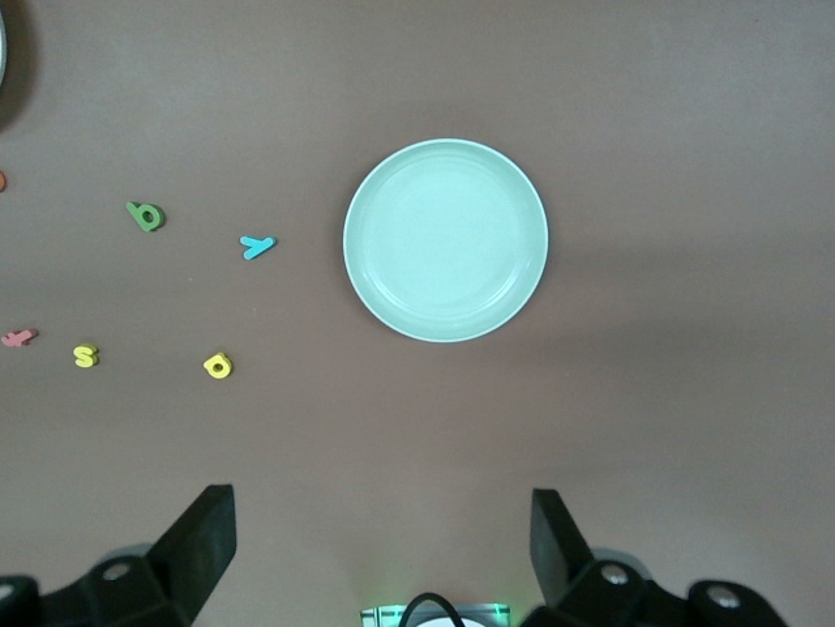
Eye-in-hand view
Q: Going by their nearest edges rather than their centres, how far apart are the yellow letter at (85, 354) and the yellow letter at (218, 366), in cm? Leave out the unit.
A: 11.5
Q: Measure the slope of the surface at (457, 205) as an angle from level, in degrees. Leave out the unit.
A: 2
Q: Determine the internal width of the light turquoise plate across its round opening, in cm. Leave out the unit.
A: 18.7
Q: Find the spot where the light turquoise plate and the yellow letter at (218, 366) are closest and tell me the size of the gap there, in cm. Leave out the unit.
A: 16.5
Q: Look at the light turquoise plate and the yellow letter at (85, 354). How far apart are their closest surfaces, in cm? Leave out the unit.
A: 29.2
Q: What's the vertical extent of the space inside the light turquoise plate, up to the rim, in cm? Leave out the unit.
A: 1.9
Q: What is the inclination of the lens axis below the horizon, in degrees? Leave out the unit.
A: 73
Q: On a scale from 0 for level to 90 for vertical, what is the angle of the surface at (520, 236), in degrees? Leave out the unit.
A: 27
